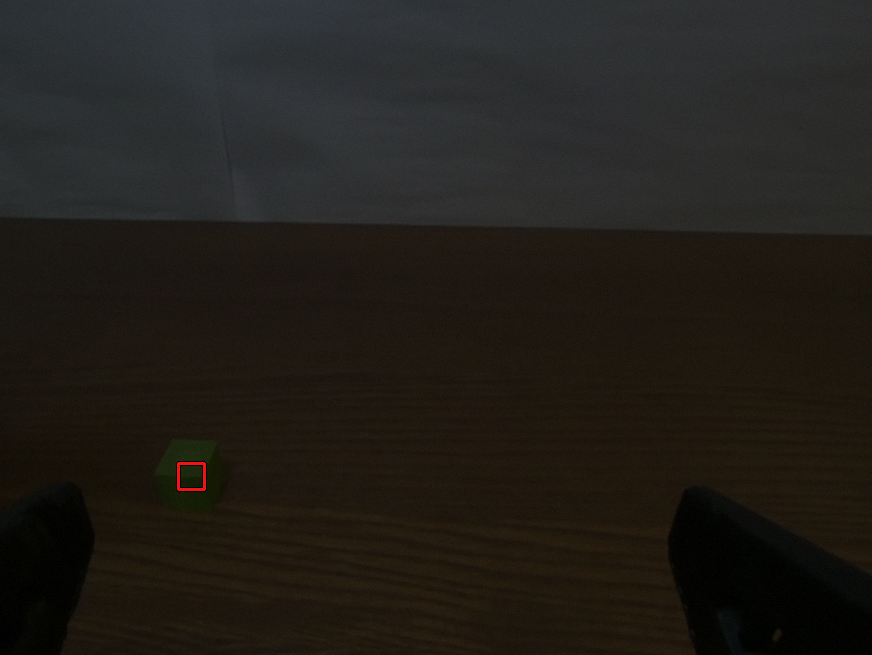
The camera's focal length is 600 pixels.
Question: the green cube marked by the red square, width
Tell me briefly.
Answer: roughly 36 mm

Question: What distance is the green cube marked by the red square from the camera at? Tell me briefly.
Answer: Close to 305 mm.

